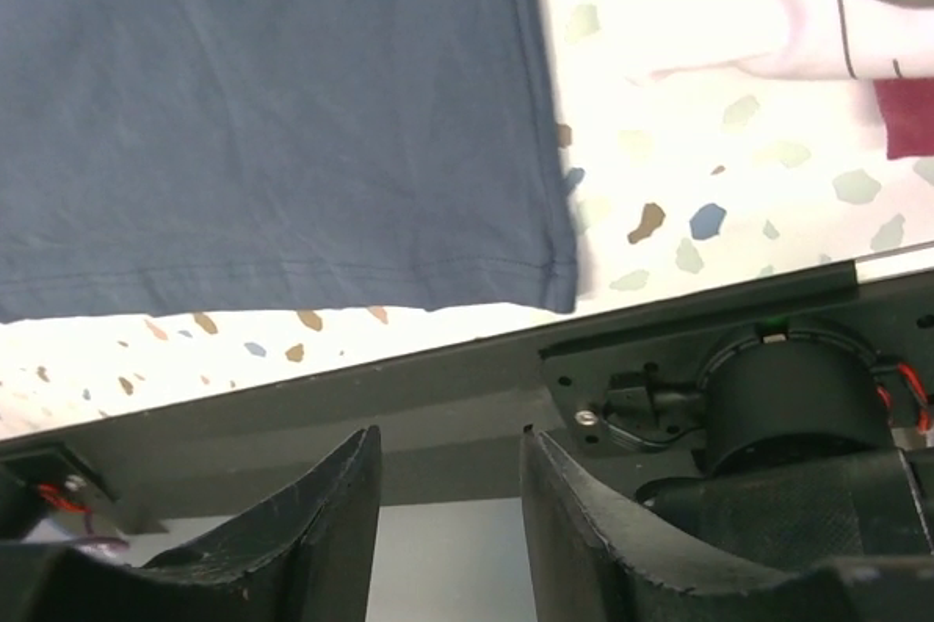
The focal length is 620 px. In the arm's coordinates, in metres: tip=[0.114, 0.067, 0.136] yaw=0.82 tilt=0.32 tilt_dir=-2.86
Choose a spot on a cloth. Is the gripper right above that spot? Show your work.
Cloth: pixel (182, 144)
Spot straight below the gripper: (542, 202)
Offset right in the picture ≈ -0.162 m
Offset up in the picture ≈ 0.007 m
Picture right, in the arm's axes = (cos(yaw), sin(yaw)) = (cos(0.82), sin(0.82)) = (0.682, 0.731)
Picture up, in the arm's axes = (-sin(yaw), cos(yaw)) = (-0.731, 0.682)
Move = offset right × picture right + offset up × picture up = -0.162 × (0.682, 0.731) + 0.007 × (-0.731, 0.682) = (-0.116, -0.114) m
Goal = tip + move = (0.114, 0.067) + (-0.116, -0.114) = (-0.002, -0.047) m
Length of the move = √((-0.116)² + (-0.114)²) = 0.163 m
Lined up (within 0.02 m)? 0.163 ≥ 0.02, so no
